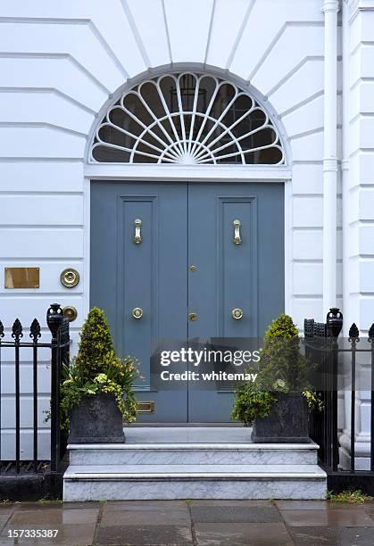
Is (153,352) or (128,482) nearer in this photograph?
(128,482)

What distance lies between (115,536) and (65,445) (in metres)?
1.75

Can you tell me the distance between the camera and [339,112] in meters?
8.63

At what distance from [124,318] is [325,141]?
253cm

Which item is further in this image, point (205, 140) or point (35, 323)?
point (205, 140)

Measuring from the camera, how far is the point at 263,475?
286 inches

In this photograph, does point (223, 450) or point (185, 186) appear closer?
point (223, 450)

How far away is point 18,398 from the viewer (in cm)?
754

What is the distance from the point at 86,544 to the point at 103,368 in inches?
70.0

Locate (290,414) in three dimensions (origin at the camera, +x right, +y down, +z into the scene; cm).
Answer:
(86, 118, 757)

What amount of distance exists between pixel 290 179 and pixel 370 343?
188 centimetres

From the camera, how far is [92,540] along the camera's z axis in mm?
6152

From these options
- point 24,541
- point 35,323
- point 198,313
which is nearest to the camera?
point 24,541

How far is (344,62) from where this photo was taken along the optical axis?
8562 mm

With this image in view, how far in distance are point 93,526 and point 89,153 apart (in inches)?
147

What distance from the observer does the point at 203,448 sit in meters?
7.43

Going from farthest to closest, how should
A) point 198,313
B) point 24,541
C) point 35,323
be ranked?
point 198,313 → point 35,323 → point 24,541

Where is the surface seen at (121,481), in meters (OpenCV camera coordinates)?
(-0.52, 1.65, 7.20)

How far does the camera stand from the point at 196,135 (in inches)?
349

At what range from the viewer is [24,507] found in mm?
7133

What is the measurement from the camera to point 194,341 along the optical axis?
865 centimetres

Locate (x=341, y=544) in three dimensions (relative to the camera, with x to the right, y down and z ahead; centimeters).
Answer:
(104, 182, 611)

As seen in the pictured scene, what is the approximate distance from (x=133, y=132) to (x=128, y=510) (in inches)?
146
